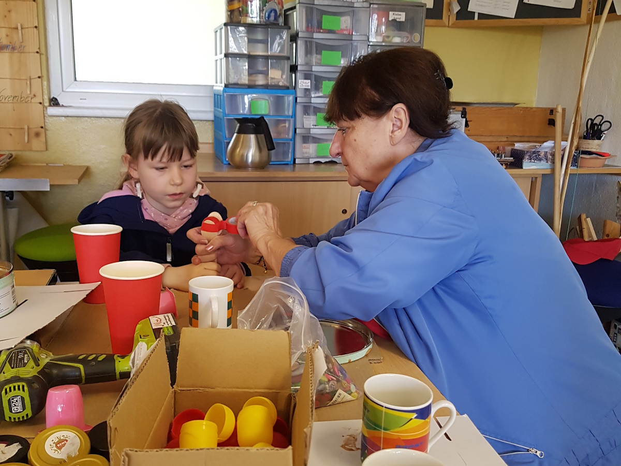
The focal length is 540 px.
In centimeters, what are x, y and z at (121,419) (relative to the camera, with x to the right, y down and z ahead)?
(-17, 17, 48)

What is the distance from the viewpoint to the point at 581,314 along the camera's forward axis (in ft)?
3.50

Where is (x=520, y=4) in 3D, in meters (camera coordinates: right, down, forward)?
(1.18, -1.29, 3.03)

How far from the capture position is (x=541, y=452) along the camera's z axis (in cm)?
99

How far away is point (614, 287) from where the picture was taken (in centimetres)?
201

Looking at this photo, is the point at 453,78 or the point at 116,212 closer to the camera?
the point at 116,212

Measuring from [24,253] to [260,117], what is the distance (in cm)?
120

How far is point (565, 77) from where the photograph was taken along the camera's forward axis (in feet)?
10.3

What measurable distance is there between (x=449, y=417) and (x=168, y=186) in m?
1.18

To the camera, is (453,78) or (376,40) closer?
(376,40)

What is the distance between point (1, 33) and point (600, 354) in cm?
300

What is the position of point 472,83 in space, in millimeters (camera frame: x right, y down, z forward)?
(1002, -922, 3318)

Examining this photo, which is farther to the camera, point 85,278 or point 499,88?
point 499,88

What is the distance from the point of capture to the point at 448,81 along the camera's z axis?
1146 millimetres

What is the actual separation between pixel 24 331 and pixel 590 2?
125 inches

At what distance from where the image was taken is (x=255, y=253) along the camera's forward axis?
1442mm

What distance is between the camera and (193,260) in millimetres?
1315

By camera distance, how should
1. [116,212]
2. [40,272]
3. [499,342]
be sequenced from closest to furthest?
[499,342], [40,272], [116,212]

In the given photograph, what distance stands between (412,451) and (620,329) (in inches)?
85.5

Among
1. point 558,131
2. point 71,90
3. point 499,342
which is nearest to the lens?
point 499,342

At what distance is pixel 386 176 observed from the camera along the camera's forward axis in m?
1.15

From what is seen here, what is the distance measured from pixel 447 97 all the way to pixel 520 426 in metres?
0.66

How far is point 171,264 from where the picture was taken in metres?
1.60
